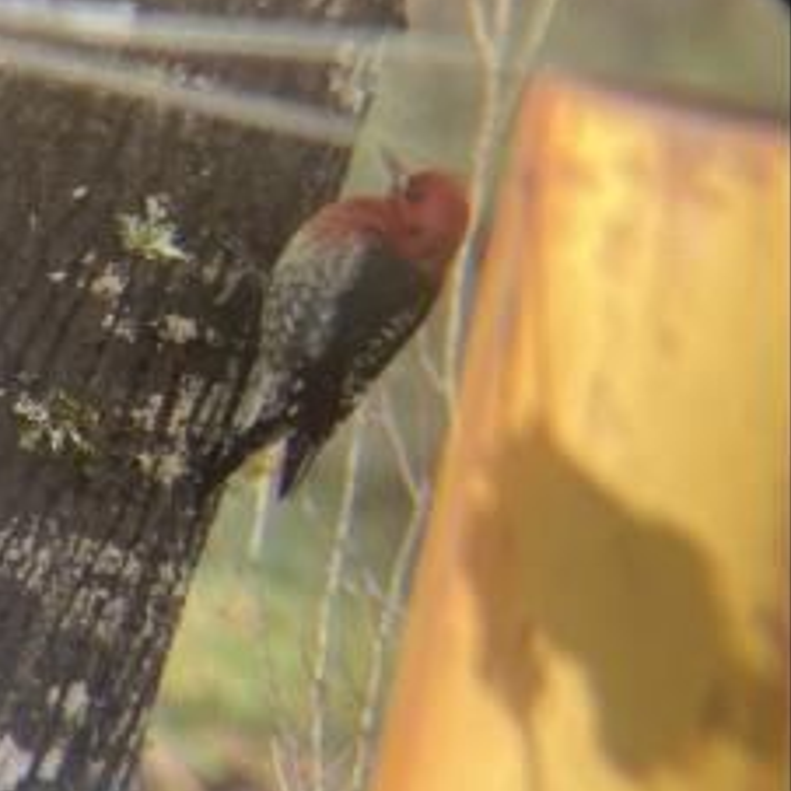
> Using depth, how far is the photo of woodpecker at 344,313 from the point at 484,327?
About 0.2 ft.
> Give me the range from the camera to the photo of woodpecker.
About 4.4 ft.
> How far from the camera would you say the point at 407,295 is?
About 4.4 ft.
